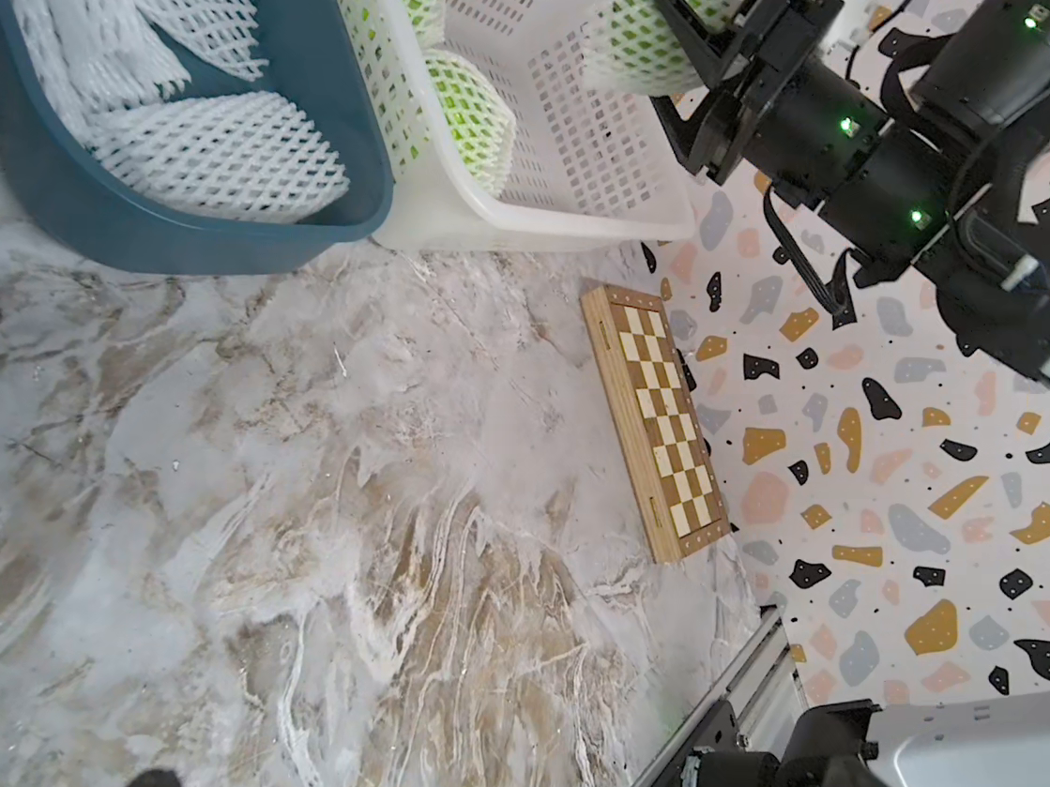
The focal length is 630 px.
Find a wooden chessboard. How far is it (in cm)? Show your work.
Pixel: (625, 316)
Edge pixels: (616, 287), (695, 550)
Size in the image = √((695 - 616)² + (550 - 287)²) = 275 px
Physical size ≈ 23.5 cm
Distance = focal length × physical size / size in the image = 630 × 23.5 / 275 = 53.8 cm
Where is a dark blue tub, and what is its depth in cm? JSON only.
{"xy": [94, 215], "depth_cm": 22.9}
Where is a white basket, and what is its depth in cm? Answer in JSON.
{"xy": [594, 191], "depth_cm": 58.3}
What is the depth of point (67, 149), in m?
0.206
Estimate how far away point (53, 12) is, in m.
0.235
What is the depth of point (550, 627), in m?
0.430
